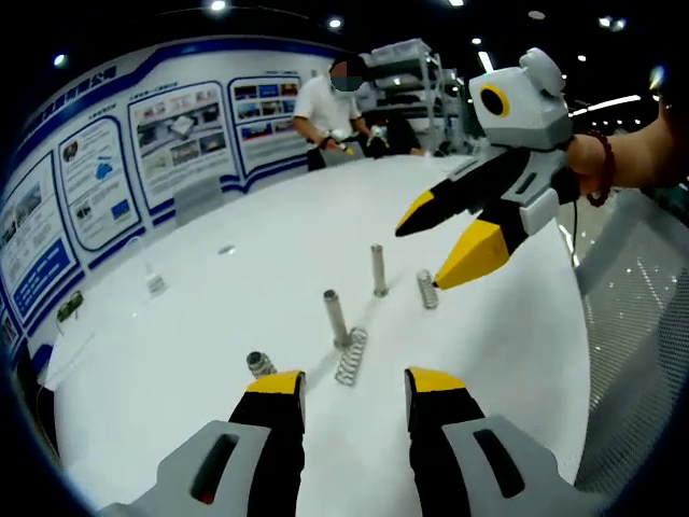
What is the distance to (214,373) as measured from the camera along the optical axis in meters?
0.179

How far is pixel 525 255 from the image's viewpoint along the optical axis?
0.265 m

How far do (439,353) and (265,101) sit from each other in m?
2.694

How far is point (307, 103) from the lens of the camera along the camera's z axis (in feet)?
4.014

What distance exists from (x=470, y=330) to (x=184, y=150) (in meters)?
2.294

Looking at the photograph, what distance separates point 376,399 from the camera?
148mm

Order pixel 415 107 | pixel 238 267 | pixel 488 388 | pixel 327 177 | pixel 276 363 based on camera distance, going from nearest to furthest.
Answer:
pixel 488 388 → pixel 276 363 → pixel 238 267 → pixel 327 177 → pixel 415 107

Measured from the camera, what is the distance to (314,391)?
0.525ft

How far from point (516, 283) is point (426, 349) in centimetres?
15.0

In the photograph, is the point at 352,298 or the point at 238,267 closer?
the point at 352,298

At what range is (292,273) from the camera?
321 millimetres

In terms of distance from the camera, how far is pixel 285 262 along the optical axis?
13.79 inches

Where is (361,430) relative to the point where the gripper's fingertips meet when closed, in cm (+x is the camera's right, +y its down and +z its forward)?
(0.4, 5.7, 1.2)

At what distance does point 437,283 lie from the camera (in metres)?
0.121

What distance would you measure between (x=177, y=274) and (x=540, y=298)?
617 millimetres

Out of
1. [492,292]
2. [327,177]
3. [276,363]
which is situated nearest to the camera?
[276,363]

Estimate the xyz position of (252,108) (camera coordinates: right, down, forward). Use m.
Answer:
(-1.016, -1.617, 1.805)

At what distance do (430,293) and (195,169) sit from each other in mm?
2212

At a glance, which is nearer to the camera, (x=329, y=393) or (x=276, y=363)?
(x=329, y=393)

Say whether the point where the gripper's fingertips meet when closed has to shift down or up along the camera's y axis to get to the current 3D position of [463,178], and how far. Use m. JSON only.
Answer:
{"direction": "up", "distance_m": 0.130}

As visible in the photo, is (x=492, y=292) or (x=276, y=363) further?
(x=492, y=292)

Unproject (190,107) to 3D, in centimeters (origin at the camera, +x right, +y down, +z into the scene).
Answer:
(-144.9, -141.8, 130.2)

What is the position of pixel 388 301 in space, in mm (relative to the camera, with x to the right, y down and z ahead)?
(41, 40, 242)

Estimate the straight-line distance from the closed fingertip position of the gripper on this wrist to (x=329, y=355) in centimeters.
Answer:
8.1

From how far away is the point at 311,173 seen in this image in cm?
122.7

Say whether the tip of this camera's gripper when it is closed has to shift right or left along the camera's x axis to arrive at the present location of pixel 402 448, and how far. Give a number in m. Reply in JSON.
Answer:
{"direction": "right", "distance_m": 0.030}

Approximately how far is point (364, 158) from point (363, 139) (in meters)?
0.214
